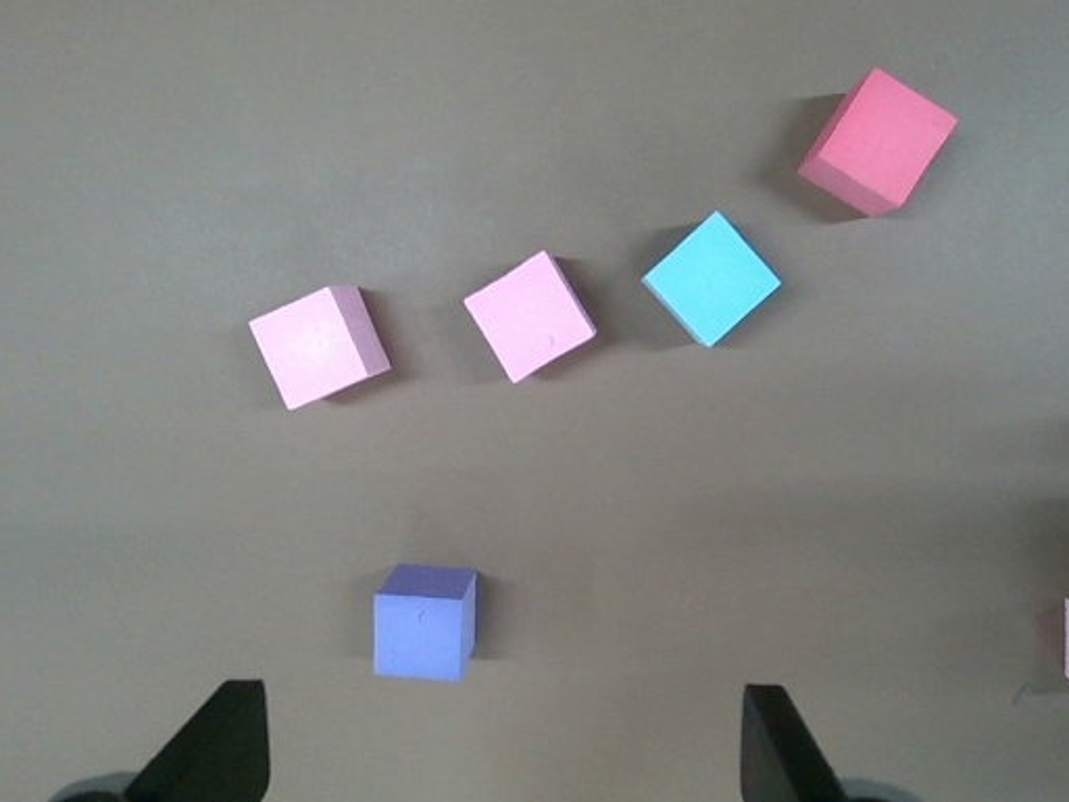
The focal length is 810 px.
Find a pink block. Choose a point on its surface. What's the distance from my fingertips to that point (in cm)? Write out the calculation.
Where the fingertips would meet: pixel (504, 730), depth ≈ 16.4 cm
Pink block: pixel (884, 134), depth ≈ 47.6 cm
Forward = object depth − fingertip depth = 47.6 − 16.4 = 31.2 cm
Right of the fingertips ≈ 20.6 cm
Down from the fingertips ≈ -23.5 cm
Distance = √(forward² + right² + down²) = √(31.2² + 20.6² + (-23.5)²) = 44.2 cm
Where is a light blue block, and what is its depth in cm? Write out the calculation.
Pixel: (711, 280)
Edges: (673, 315), (749, 247)
Size in the image = √((749 − 673)² + (315 − 247)²) = 102 px
Physical size ≈ 6.1 cm
Depth = focal length × physical size / size in the image = 810 × 6.1 / 102 = 48.4 cm
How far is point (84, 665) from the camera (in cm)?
63.2
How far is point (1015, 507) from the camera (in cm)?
56.3
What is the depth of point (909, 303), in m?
0.547
